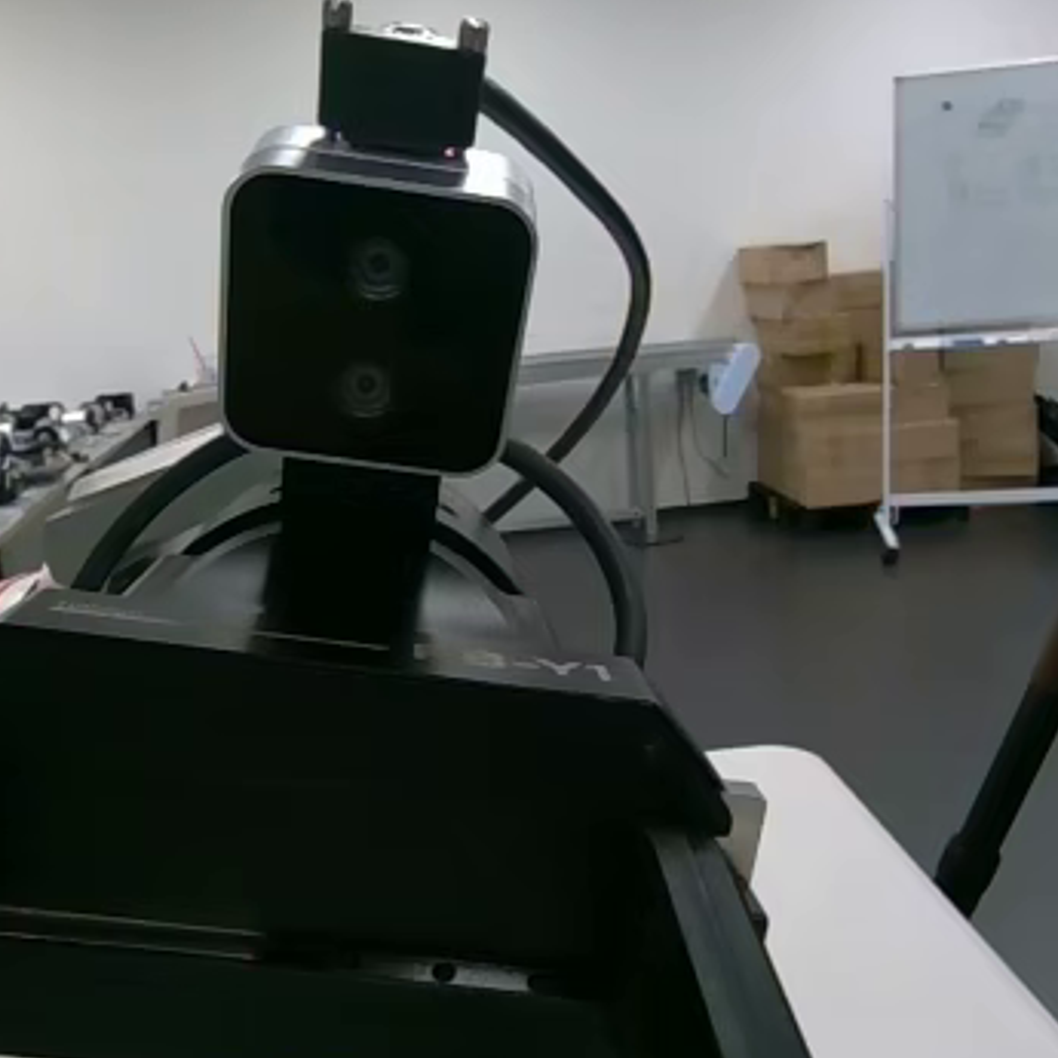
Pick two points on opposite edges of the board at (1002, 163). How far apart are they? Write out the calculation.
Real span ~ 94.3 cm
Opposite edges: (998, 67), (1010, 328)
Span in pixels = sqrt((1010 - 998)**2 + (328 - 67)**2) = 261 px
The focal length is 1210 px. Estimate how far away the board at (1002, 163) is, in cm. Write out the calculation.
Distance from the camera = focal length * real span / span in pixels = 1210 * 94.3 / 261 = 437.2 cm
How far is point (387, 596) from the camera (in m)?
0.198
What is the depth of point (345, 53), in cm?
16.6
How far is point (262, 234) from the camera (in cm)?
16.3
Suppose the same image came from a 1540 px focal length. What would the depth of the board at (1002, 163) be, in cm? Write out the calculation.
Distance from the camera = focal length * real span / span in pixels = 1540 * 94.3 / 261 = 556.4 cm
